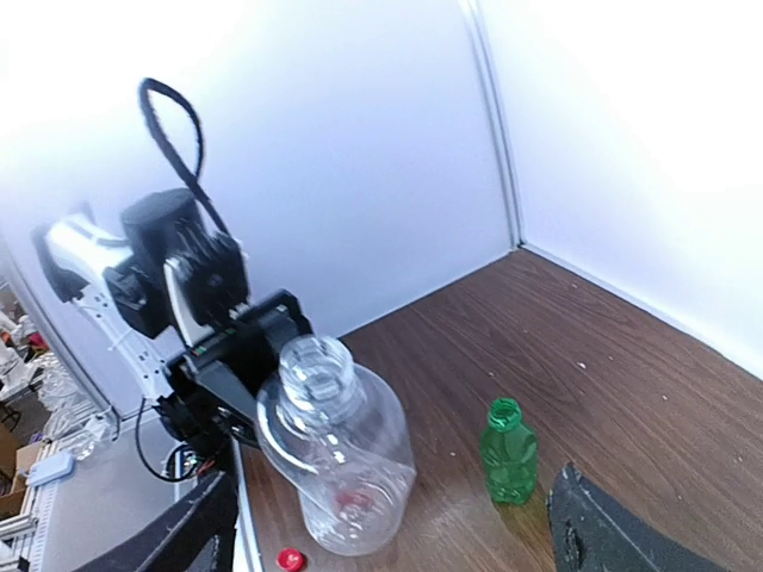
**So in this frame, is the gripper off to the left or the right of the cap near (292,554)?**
Right

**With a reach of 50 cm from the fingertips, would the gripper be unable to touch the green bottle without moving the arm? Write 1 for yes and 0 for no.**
0

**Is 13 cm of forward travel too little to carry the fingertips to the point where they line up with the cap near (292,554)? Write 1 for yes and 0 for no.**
1

